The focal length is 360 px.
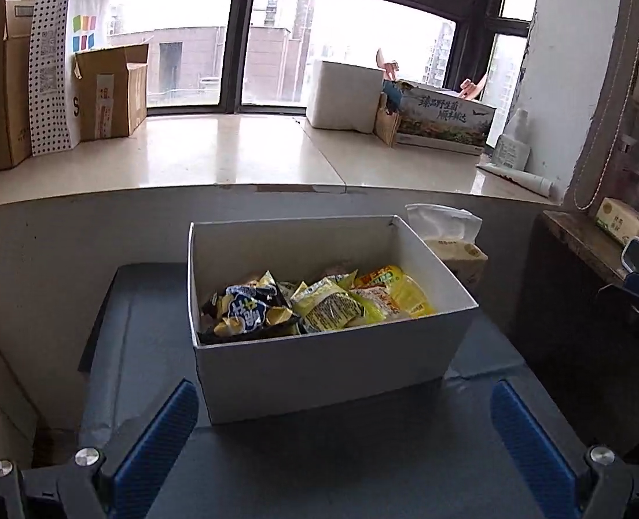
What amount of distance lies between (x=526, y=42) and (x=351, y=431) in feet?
3.363

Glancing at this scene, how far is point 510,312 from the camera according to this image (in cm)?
87.8

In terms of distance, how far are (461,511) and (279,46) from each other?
1106 mm

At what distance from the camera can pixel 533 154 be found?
2.542 ft

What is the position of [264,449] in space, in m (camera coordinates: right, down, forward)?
(-0.058, 0.186, 0.313)

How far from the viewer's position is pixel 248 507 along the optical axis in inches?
10.20

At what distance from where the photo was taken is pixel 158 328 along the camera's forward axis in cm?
42.6

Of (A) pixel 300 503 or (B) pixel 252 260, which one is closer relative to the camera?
(A) pixel 300 503

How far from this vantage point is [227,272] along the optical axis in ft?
1.546

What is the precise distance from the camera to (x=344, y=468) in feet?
0.998

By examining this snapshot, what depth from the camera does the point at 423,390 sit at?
395 millimetres

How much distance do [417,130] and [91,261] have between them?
2.579 ft

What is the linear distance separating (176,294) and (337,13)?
904 mm

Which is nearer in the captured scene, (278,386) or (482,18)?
(278,386)

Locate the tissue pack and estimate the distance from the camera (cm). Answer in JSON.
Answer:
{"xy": [455, 247], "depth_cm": 53.6}

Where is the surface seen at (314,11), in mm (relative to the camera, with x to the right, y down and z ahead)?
(-31, -725, 856)

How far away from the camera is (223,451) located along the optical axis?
11.97 inches

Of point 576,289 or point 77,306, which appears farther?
point 576,289
